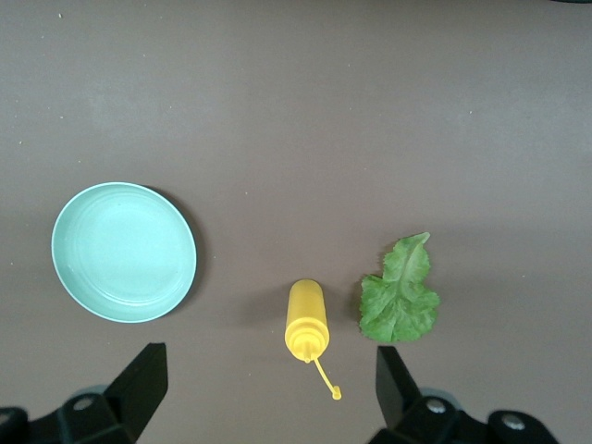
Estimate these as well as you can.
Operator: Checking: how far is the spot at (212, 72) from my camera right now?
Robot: Somewhere near 46.3 cm.
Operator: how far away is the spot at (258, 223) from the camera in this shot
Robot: Maybe 49.9 cm.
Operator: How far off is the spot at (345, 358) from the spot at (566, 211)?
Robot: It's about 37.3 cm.
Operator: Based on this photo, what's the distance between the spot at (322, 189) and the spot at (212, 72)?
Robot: About 21.0 cm, straight-line.
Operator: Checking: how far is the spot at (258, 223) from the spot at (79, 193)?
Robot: The distance is about 23.9 cm.
